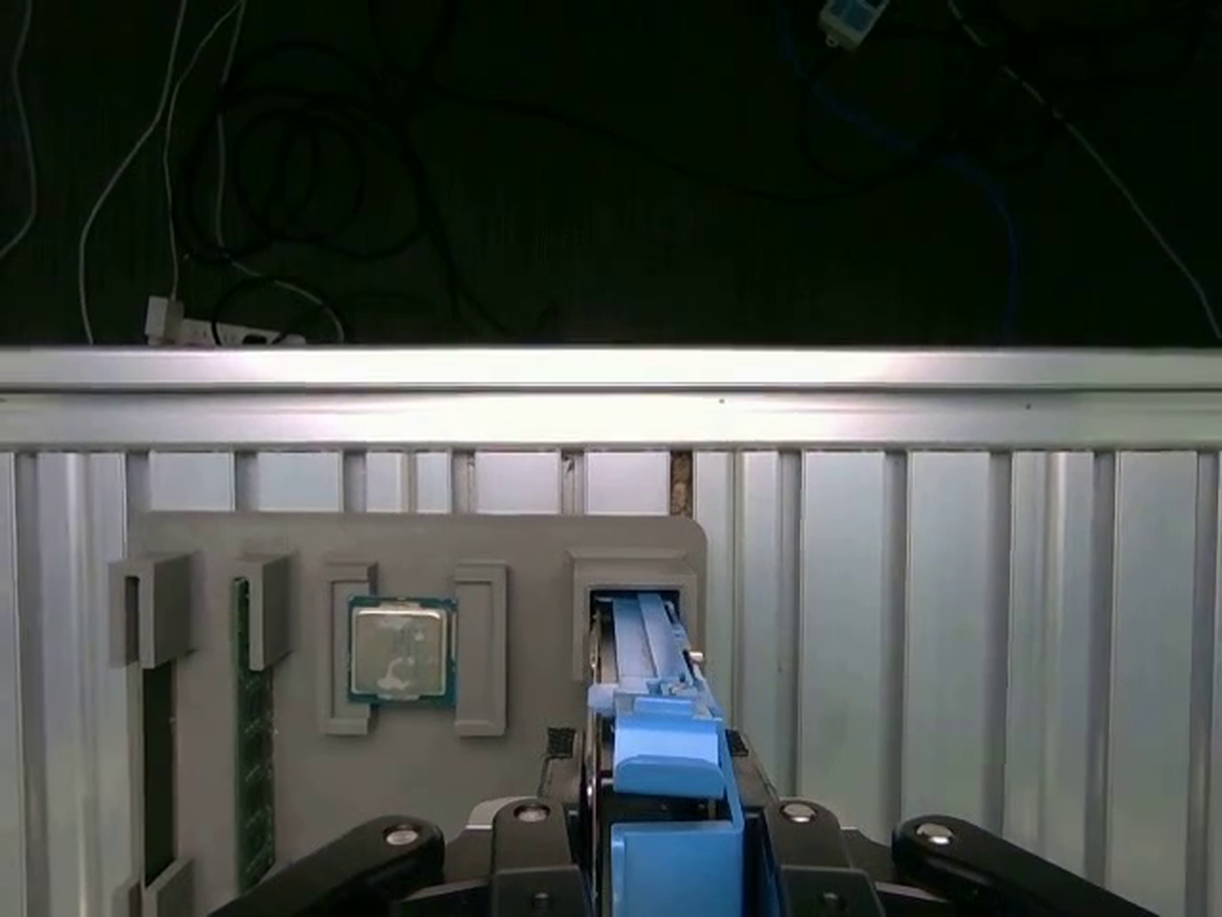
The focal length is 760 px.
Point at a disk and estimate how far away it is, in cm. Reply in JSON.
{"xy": [659, 736], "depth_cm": 12.4}
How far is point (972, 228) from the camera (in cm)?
111.0
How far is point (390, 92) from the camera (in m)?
1.086
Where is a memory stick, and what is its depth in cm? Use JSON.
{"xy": [243, 728], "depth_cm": 25.0}
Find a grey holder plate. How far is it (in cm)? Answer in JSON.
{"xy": [518, 553], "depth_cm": 26.8}
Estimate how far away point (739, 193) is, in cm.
110.0
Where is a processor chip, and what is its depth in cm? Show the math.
Position in the image: (400, 650)
Edge pixels: (348, 650), (453, 650)
Apparent size = 453 − 348 = 105 px
Real size ≈ 3.6 cm
Distance = focal length × real size ÷ apparent size = 760 × 3.6 ÷ 105 = 26.1 cm
